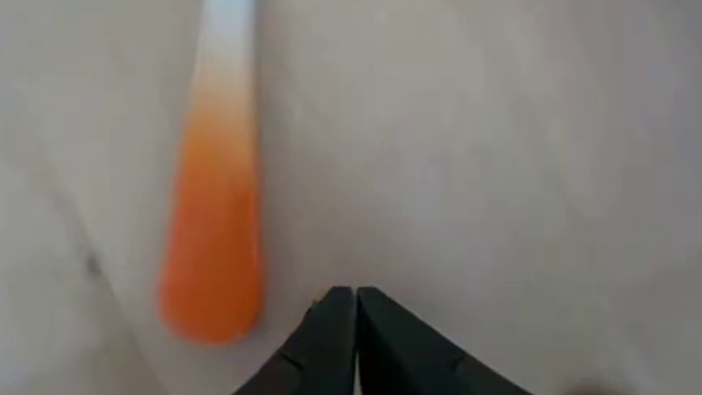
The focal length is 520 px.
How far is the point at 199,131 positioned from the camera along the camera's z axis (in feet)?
0.33

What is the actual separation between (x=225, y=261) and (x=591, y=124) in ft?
0.26

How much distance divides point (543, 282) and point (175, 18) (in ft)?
0.30

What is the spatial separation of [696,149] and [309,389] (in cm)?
9.4

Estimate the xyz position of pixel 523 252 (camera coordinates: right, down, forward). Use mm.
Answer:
(34, 11, 106)

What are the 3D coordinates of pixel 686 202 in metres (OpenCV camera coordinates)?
(0.066, 0.001, 0.108)

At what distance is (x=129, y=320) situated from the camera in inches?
3.93

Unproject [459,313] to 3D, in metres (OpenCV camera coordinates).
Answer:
(0.021, 0.023, 0.105)

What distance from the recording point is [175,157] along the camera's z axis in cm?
10.2

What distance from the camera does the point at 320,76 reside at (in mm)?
104

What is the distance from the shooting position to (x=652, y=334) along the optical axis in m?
0.11

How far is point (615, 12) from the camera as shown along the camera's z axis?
11.2 cm

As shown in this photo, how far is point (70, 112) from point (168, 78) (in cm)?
2.1

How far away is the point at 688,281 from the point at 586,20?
5.6 cm

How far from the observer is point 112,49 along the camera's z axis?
4.04 inches

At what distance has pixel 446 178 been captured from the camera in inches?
4.19

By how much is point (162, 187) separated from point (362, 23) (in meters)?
0.05

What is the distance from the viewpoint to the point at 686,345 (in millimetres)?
106
